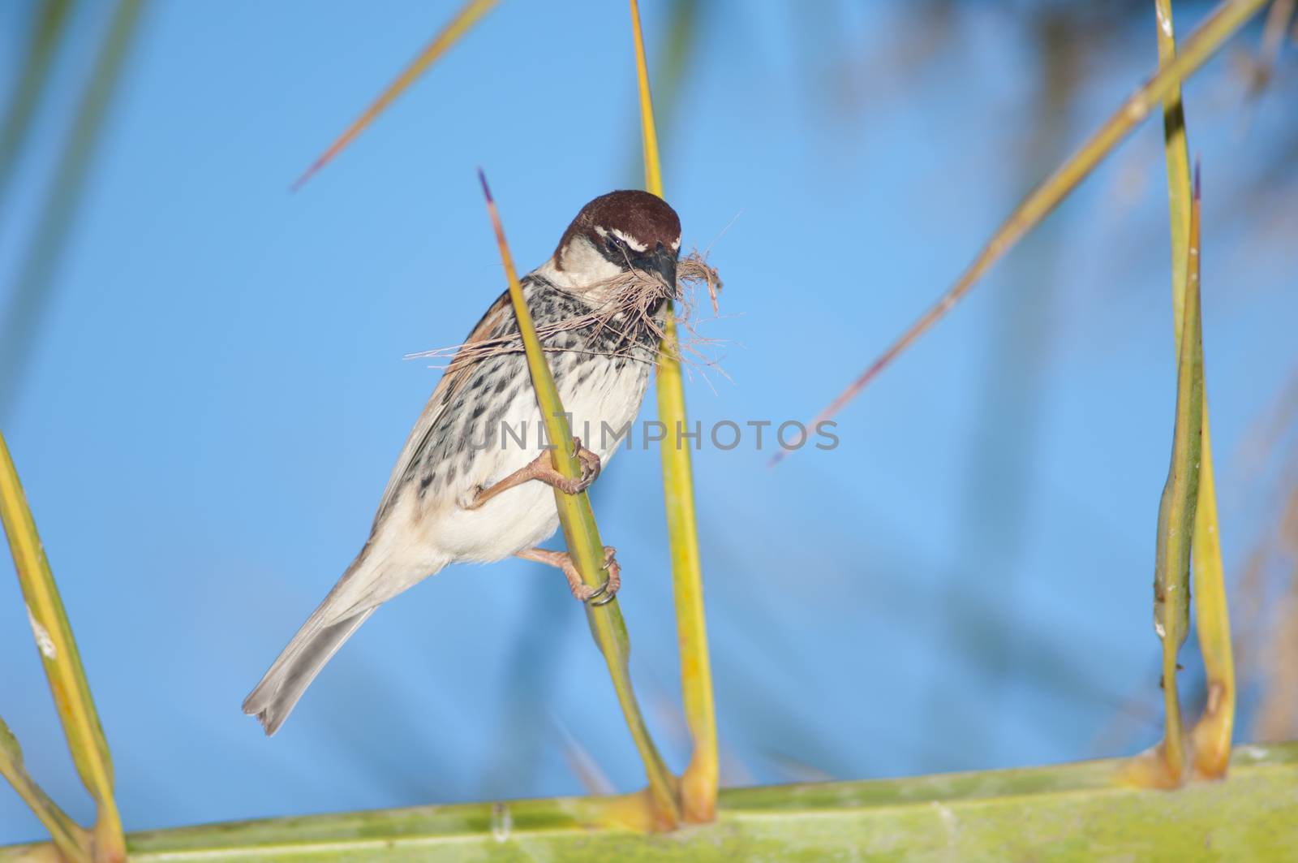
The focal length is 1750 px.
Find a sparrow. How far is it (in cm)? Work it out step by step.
Position in the image: (484, 421)
Opposite edges: (270, 733), (675, 214)
Apparent span = √((675 - 270)² + (733 - 214)²) = 658 px
True span ≈ 14.0 cm
Distance from the camera = focal length · true span / apparent span = 1750 · 14.0 / 658 = 37.2 cm
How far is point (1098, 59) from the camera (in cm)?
36.1
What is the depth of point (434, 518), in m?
0.382
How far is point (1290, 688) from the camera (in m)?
0.286
